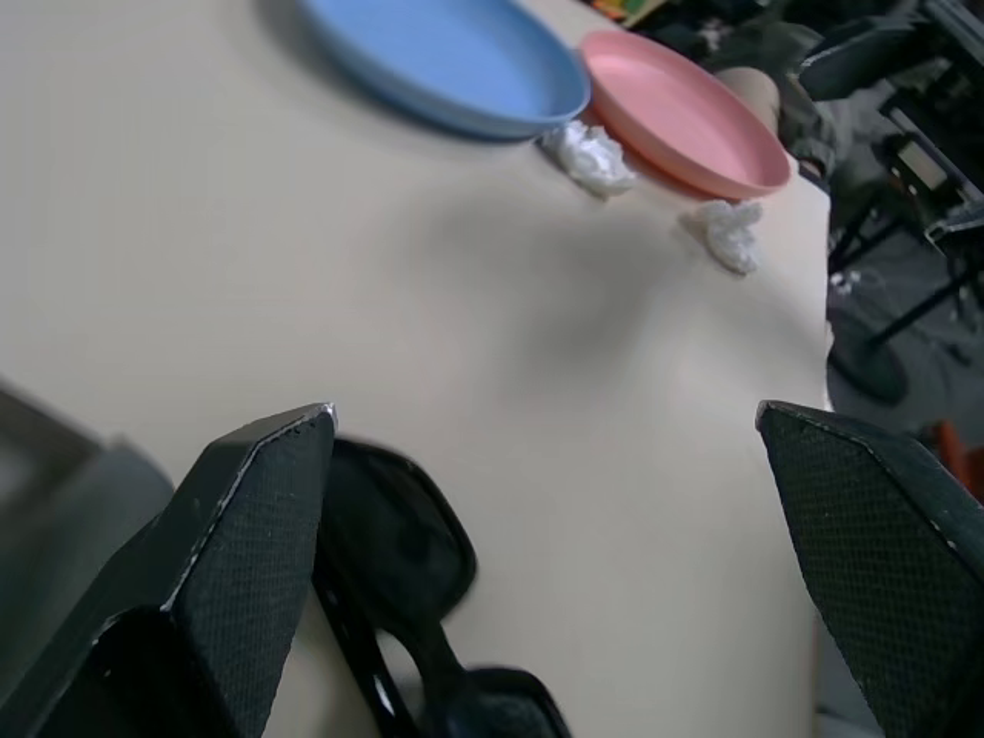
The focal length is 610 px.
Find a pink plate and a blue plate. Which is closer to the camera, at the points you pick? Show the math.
Pink plate: at (657, 100), depth ~ 50.3 cm
Blue plate: at (500, 73), depth ~ 40.6 cm
Comparison: 40.6 < 50.3
Closer to the camera: blue plate
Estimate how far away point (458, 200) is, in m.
0.30
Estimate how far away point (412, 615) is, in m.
0.15
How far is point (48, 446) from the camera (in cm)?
13.8
